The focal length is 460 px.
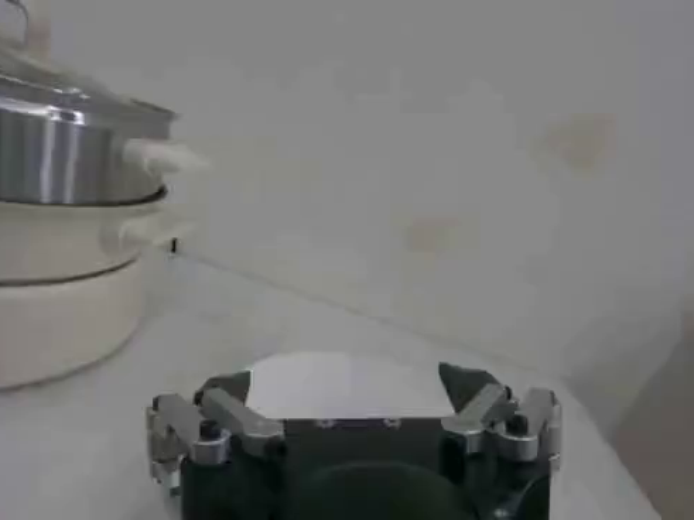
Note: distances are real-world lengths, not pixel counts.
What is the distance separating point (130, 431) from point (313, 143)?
0.45m

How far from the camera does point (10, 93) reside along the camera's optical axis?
25.8 centimetres

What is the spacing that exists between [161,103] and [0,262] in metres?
0.46

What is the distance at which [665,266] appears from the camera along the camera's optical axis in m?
0.62

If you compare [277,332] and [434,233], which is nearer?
[277,332]

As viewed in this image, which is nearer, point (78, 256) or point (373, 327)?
point (78, 256)

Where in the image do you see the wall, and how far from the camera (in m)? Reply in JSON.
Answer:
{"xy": [464, 143], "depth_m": 0.622}

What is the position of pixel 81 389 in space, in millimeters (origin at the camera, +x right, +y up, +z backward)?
(-212, -103, -353)

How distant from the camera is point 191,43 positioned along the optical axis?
2.124ft

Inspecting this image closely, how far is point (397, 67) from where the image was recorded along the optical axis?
2.013ft

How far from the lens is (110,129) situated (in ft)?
1.02

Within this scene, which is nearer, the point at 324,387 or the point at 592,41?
the point at 324,387

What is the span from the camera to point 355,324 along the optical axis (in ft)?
2.13

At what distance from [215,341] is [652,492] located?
684 millimetres

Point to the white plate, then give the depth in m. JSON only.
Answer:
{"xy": [322, 382], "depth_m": 0.448}

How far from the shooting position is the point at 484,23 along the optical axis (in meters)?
0.59

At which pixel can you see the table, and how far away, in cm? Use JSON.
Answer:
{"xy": [82, 423], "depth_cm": 32.0}

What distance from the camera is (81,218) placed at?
0.31 metres

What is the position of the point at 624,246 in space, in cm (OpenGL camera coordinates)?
(36.6, 1.8, -62.4)
